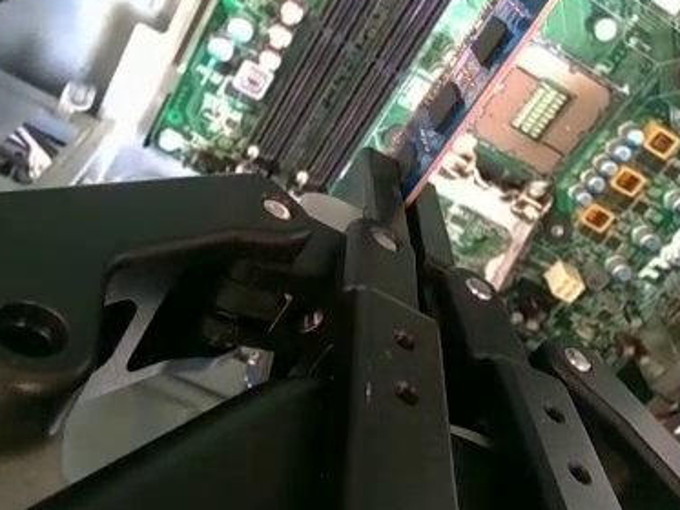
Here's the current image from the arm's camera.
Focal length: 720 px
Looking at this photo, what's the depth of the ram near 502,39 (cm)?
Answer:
Looks like 14.3 centimetres.
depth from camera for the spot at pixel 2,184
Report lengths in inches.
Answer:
Looks like 8.7 inches.
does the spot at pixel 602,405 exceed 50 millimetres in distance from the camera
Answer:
Yes.
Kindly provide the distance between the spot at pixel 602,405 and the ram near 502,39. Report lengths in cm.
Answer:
Best guess: 7.5 centimetres.
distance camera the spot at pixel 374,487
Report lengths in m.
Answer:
Close to 0.068 metres.
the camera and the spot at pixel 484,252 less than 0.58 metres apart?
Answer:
Yes.
